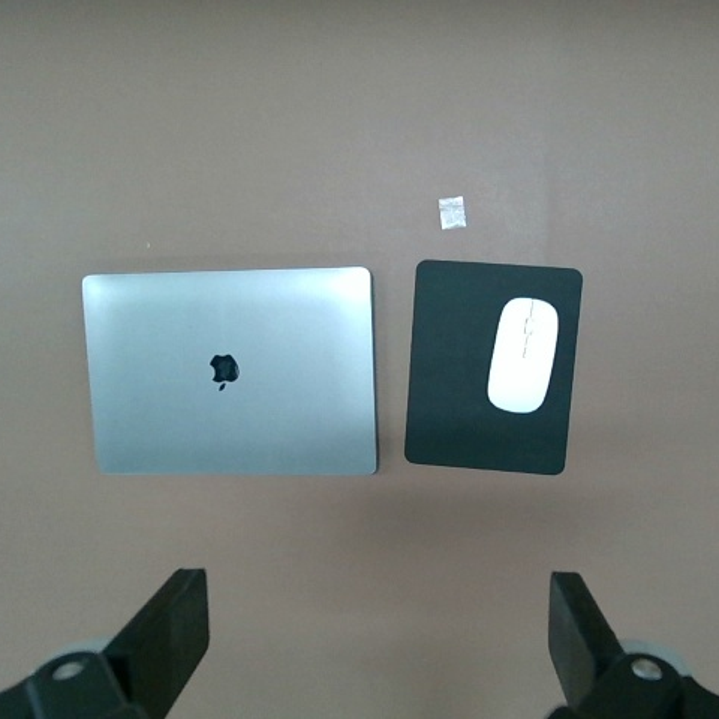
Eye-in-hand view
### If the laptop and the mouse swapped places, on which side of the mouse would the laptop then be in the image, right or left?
right

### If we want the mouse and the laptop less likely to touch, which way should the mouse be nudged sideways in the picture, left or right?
right

